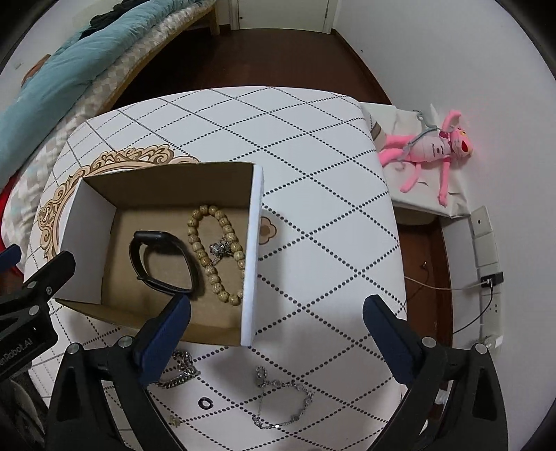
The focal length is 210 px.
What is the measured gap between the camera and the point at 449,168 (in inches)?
19.21

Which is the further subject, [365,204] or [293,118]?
[293,118]

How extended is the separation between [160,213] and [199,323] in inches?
4.59

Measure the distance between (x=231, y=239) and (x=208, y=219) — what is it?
0.034 meters

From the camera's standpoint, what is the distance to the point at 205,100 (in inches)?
10.22

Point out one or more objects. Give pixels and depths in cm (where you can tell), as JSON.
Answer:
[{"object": "thin silver bracelet", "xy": [281, 402]}, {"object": "black wristband", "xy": [156, 257], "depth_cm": 18.4}, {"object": "open cardboard box", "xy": [250, 250], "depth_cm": 12.2}, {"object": "pink plush toy", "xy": [431, 146], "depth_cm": 48.4}, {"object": "wooden bead bracelet", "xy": [212, 250]}, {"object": "small black ring", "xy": [205, 402]}]

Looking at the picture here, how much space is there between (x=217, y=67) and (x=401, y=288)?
56.53 inches

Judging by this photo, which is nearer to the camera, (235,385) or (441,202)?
(235,385)

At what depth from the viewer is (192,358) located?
6.30 inches

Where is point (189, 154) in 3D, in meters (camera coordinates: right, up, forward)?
(-0.103, 0.096, 0.226)

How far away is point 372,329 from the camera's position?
0.304ft

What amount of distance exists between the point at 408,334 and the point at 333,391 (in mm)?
135

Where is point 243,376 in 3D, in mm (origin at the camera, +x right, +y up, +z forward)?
(-29, -124, 158)

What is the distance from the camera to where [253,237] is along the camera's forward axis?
124 millimetres

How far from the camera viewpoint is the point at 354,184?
0.222 metres

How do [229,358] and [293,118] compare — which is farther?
[293,118]

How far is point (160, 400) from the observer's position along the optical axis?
141 millimetres

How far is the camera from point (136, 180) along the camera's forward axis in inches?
5.88
